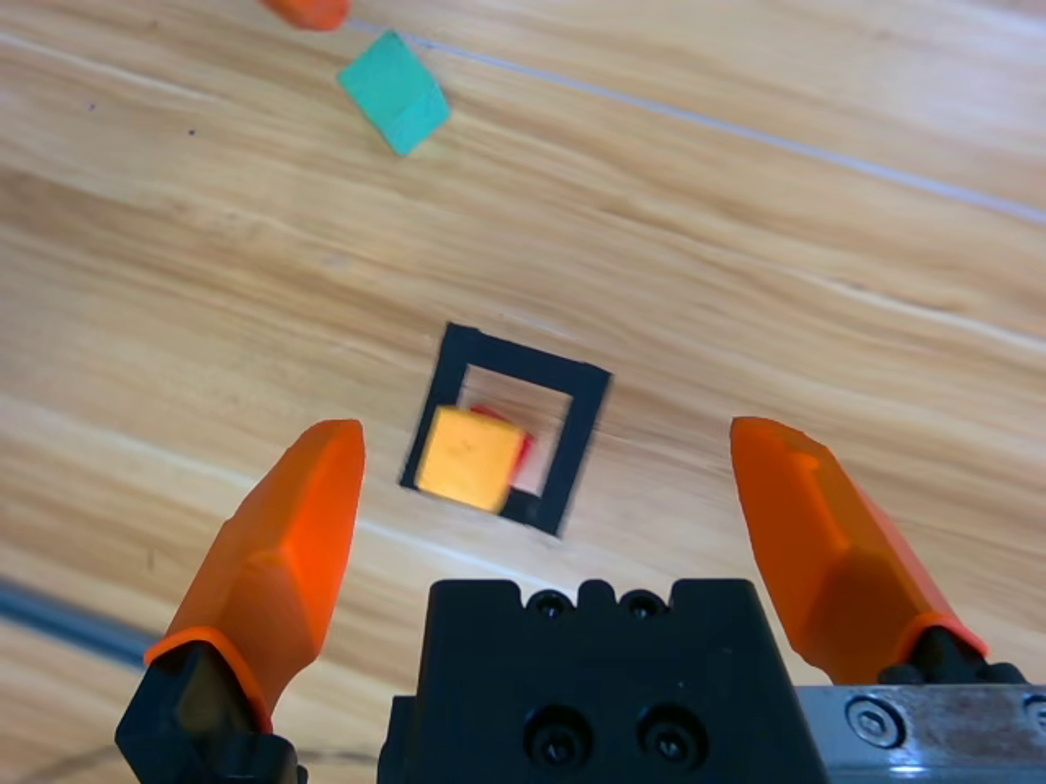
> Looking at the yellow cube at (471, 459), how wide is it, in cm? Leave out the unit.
4.5
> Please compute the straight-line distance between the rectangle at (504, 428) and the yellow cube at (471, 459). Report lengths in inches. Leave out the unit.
0.8
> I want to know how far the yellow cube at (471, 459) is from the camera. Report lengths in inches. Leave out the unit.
11.9
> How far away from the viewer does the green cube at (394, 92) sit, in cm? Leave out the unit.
33.9
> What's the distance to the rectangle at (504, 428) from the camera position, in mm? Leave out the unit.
302
